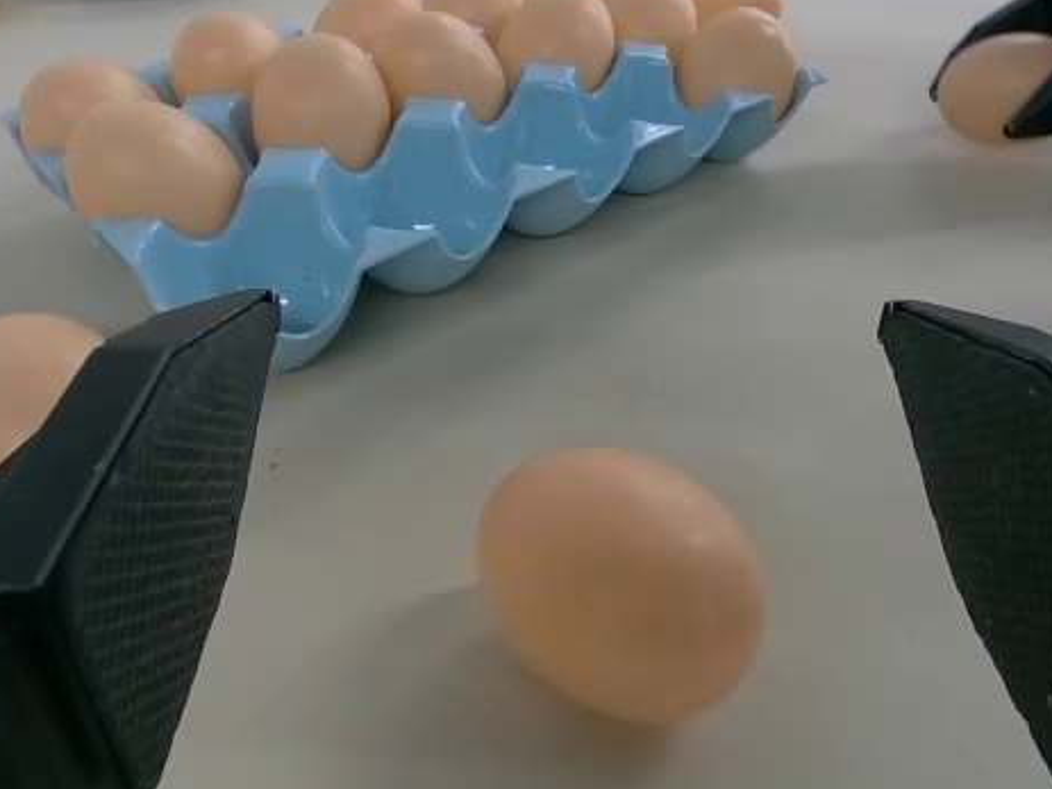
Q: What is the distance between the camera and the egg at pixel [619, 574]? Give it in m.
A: 0.132 metres.
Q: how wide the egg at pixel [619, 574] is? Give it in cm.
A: 4.7 centimetres.
